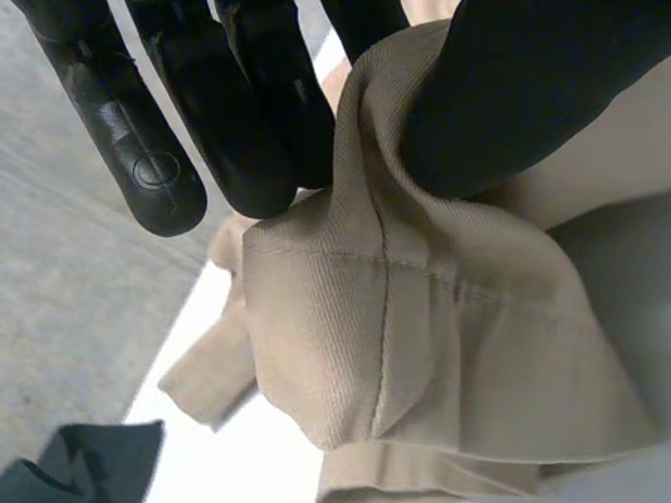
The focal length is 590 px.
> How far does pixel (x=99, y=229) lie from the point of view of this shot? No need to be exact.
0.65 meters
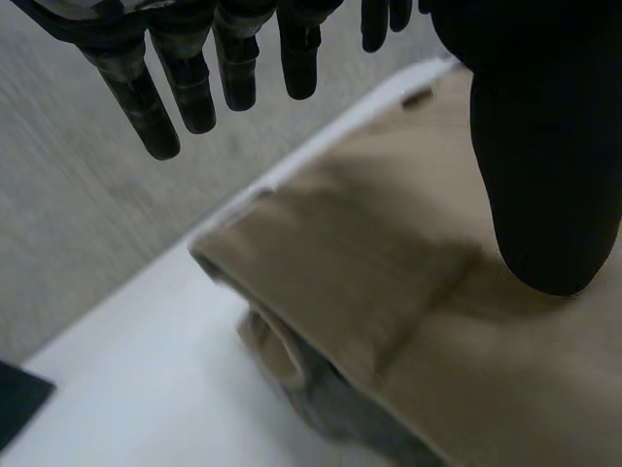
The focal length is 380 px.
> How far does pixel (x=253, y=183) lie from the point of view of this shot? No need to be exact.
0.66 meters
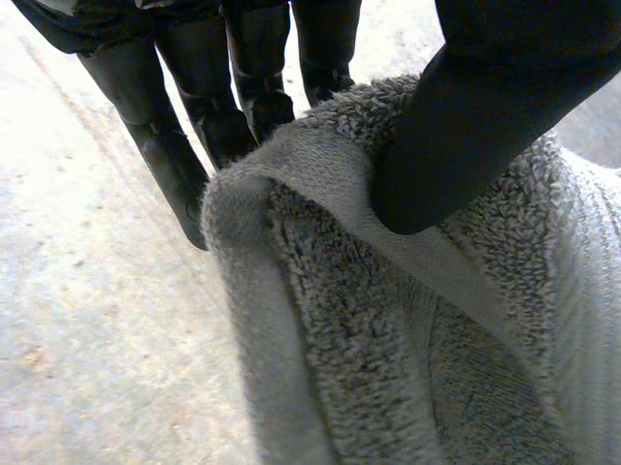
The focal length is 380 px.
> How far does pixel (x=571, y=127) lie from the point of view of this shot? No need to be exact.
1.07 meters
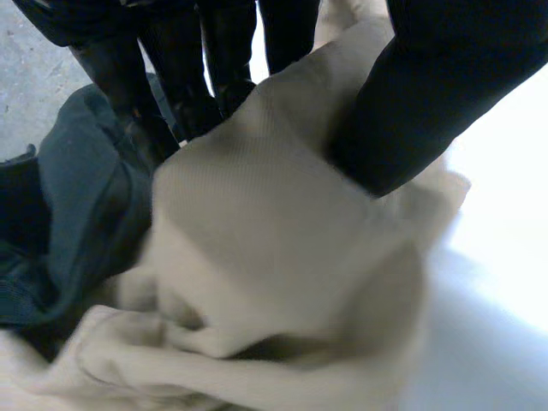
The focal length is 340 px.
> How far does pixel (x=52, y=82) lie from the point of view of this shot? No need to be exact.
0.53 meters
